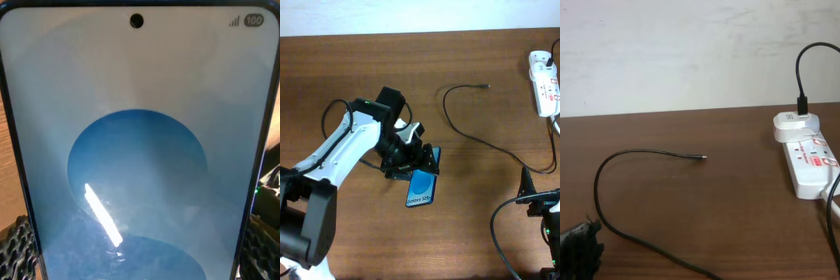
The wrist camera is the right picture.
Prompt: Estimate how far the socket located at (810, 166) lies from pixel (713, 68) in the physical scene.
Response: approx 31.7 cm

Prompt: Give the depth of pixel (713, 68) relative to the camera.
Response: Approximately 58.1 cm.

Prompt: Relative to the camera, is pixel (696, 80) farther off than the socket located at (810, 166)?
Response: yes

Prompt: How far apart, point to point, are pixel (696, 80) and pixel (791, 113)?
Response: It's about 23.0 cm.

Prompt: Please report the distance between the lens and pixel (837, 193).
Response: I'd estimate 33.0 cm.

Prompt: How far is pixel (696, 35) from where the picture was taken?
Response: Somewhere near 55.3 cm.

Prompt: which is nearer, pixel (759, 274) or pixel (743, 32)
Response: Pixel (759, 274), it seems.

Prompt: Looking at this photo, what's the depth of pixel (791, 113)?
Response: 46.1 cm.

